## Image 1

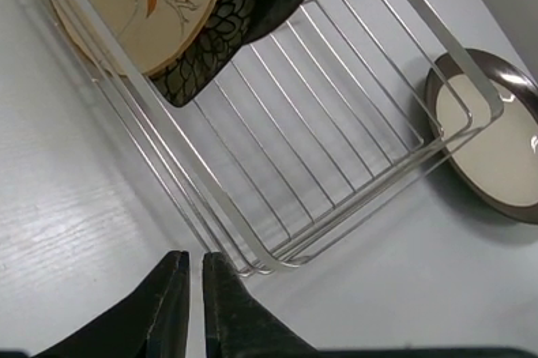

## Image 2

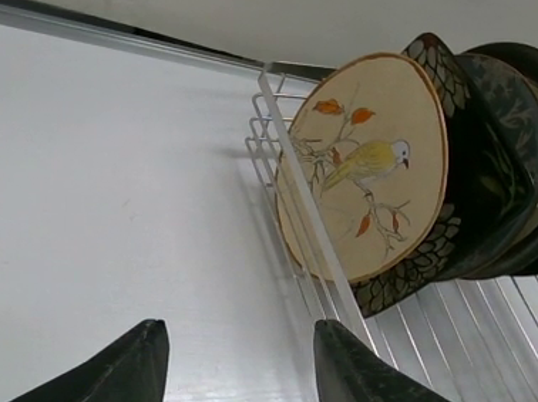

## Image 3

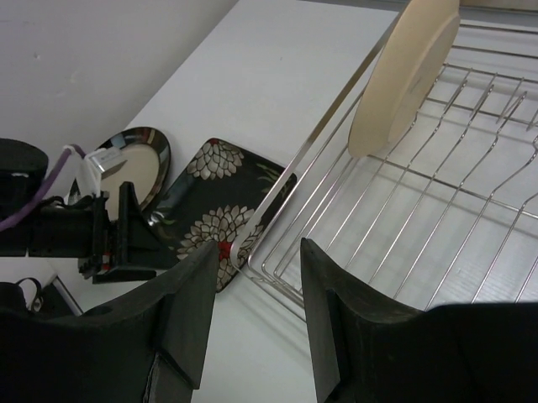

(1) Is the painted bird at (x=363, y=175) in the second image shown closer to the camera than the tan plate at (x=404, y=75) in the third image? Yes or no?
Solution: no
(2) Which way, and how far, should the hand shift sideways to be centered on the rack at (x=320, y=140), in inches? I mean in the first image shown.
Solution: right by 4.4
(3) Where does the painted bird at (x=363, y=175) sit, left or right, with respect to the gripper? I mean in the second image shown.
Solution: right
